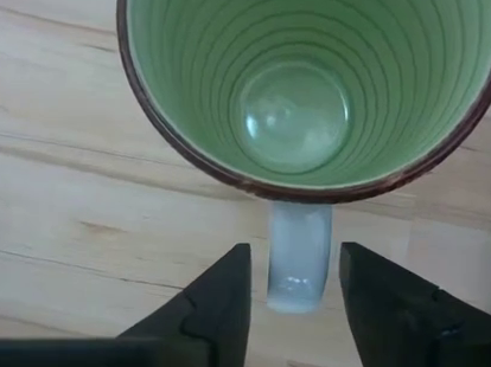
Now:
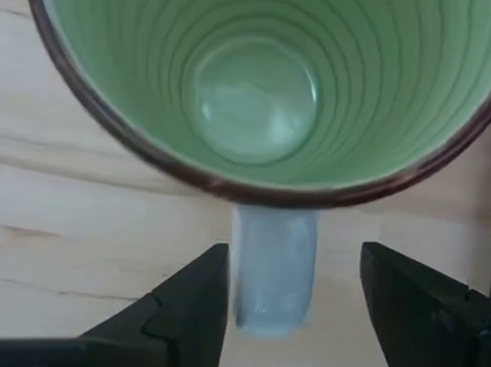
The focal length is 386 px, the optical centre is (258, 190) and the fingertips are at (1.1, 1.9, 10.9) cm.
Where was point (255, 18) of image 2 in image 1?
[294, 45]
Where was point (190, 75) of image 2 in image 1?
[237, 96]
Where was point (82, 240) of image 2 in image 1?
[143, 236]
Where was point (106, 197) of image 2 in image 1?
[164, 199]
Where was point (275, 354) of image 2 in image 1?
[309, 344]
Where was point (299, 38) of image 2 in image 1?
[333, 61]
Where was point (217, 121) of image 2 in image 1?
[259, 136]
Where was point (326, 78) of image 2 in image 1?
[357, 98]
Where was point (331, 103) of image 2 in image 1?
[360, 121]
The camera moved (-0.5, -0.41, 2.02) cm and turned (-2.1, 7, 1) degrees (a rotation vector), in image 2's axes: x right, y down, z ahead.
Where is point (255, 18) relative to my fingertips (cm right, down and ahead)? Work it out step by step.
Match in image 1: (294, 45)
Lens distortion: small
Corrected for the turn = (294, 45) rotated by (2.1, -7, -1) degrees = (244, 29)
Parallax in x = 244 - 255 = -11 px
Pixels from centre = 244 - 258 = -14 px
Depth = (focal length * move right - pixels from centre * move ahead) / parallax = (386 * (-0.5) - (-14) * 2.02) / (-11) = (-193 - (-28.28)) / (-11) = -164.72 / (-11) = 15.0 cm
Right of the camera = (x - centre x) * depth / focal length = (255 - 258) * 15.0 / 386 = -0.1 cm
Down from the camera = (y - centre y) * depth / focal length = (18 - 190) * 15.0 / 386 = -6.7 cm
From the fingertips = (right, down, depth) - fingertips = (-0.1, -6.7, 15.0) - (1.1, 1.9, 10.9) = (-1.2, -8.6, 4.1) cm
Between the fingers? no
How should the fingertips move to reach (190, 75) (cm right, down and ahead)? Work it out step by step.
Match in image 1: (237, 96)
Lens distortion: small
Corrected for the turn = (237, 96) rotated by (2.1, -7, -1) degrees = (187, 80)
Parallax in y = 80 - 75 = 5 px, too small to triangulate
Depth by eye ~ 15.0 cm
Right of the camera = (x - centre x) * depth / focal length = (190 - 258) * 15.0 / 386 = -2.6 cm
Down from the camera = (y - centre y) * depth / focal length = (75 - 190) * 15.0 / 386 = -4.5 cm
From the fingertips = (right, down, depth) - fingertips = (-2.6, -4.5, 15.0) - (1.1, 1.9, 10.9) = (-3.7, -6.4, 4.1) cm
Between the fingers? no
